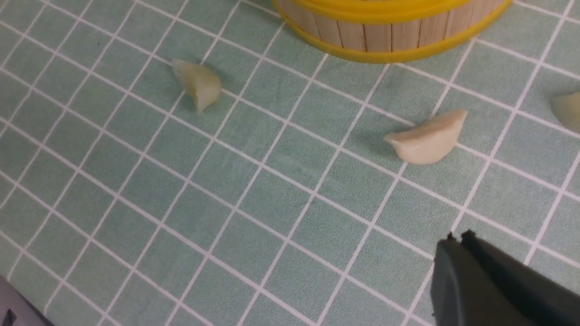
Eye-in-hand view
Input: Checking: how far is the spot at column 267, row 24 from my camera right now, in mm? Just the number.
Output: 351
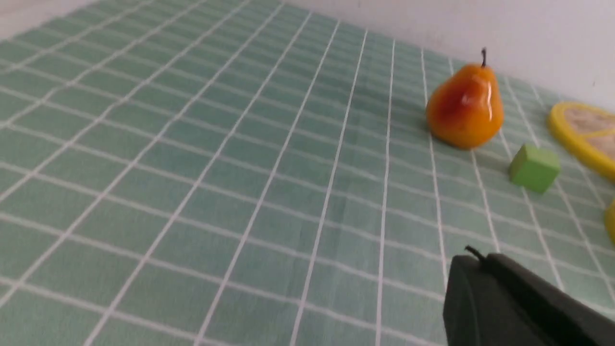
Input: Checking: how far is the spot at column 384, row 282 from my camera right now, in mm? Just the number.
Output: 290
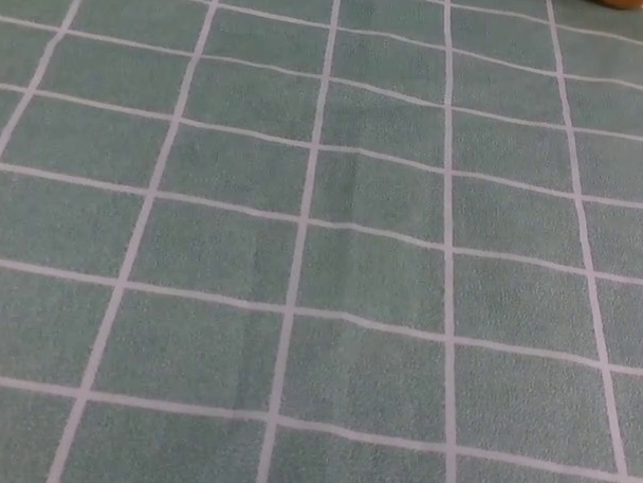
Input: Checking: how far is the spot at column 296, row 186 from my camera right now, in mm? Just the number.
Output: 315
